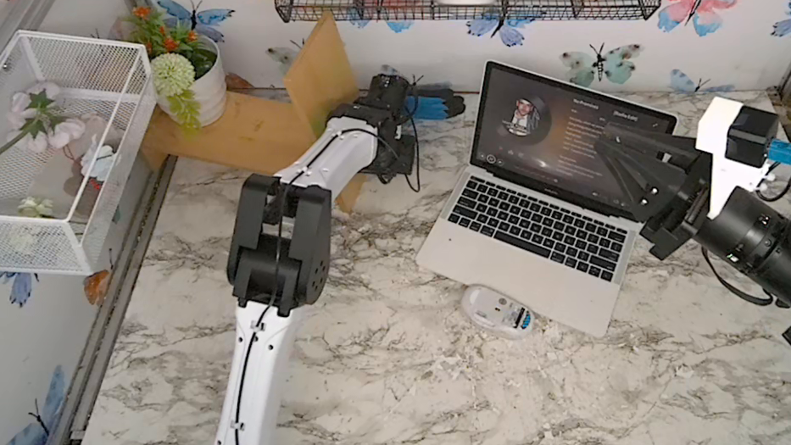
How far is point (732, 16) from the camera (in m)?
1.127
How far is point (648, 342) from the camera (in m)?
0.921
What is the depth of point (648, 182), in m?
0.561
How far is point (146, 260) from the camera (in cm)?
100.7
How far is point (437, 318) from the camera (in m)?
0.944
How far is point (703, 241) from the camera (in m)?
0.515
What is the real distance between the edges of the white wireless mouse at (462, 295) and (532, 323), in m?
0.108
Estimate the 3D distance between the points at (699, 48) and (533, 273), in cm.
53.4
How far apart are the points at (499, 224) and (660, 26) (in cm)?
46.5
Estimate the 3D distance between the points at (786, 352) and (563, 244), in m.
0.346
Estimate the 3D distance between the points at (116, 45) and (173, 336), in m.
0.424
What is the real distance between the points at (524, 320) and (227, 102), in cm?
61.8
